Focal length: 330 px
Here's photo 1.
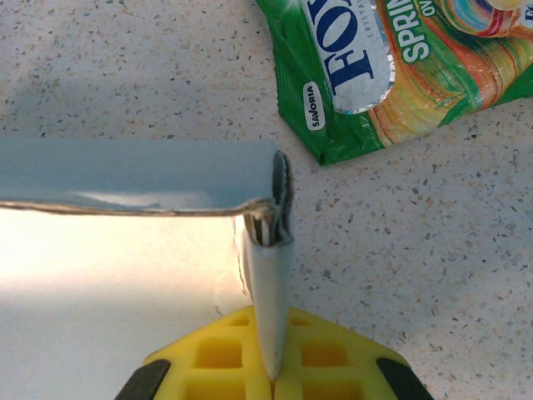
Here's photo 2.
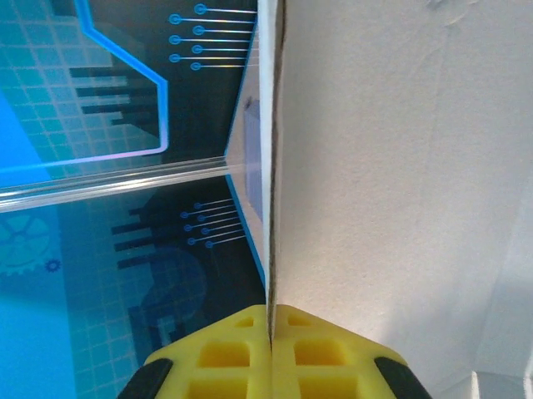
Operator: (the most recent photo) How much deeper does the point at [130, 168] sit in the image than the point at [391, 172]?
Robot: roughly 69.3cm
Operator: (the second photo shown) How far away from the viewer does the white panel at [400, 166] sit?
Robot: roughly 11.3cm
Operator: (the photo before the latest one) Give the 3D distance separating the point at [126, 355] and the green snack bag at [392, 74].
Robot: roughly 16.9cm
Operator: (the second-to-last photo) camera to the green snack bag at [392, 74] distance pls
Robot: roughly 14.2cm
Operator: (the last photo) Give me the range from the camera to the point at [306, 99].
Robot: roughly 9.4cm
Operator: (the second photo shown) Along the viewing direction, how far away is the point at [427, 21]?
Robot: roughly 9.9cm
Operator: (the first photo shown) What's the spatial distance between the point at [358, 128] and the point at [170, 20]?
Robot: roughly 12.0cm
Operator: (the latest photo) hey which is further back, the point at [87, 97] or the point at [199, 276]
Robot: the point at [199, 276]
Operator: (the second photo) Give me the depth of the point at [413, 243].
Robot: roughly 12.7cm
